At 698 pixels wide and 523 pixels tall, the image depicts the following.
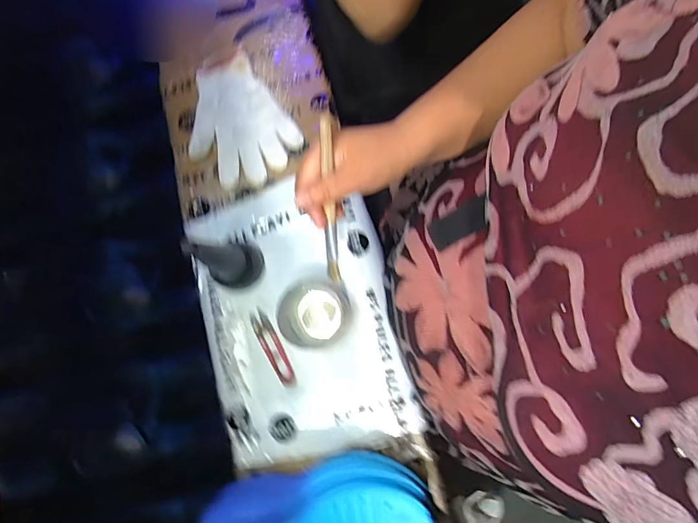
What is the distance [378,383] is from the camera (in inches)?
19.98

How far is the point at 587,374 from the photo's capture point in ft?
0.675

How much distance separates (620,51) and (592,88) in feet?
0.069

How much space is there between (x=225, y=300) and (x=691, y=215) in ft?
1.603

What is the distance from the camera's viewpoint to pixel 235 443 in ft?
1.693

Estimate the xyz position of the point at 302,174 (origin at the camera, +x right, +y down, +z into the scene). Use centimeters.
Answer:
(-4.0, -7.6, 35.5)

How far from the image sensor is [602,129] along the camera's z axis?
217 mm

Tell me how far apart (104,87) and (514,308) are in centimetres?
78.5

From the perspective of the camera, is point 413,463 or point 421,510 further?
point 413,463

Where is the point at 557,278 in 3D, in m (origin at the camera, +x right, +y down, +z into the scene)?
(0.116, 0.010, 0.226)

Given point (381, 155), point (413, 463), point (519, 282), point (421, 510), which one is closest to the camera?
point (519, 282)

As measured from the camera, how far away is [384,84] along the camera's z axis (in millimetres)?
768

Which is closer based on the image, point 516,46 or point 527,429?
point 527,429

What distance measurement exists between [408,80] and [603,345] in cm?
69.0

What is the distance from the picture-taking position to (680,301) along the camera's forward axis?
0.176 metres

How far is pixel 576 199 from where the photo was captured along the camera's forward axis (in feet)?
0.735

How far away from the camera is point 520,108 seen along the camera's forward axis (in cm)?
28.6

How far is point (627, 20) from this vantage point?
21.6 cm

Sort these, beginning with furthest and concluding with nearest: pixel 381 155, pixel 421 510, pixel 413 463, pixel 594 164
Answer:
pixel 413 463 > pixel 421 510 > pixel 381 155 > pixel 594 164

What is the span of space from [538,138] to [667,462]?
18.2cm

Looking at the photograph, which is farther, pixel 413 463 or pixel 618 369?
pixel 413 463

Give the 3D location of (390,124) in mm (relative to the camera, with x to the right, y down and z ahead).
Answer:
(37, -124, 369)

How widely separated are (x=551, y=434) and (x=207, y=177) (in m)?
0.537
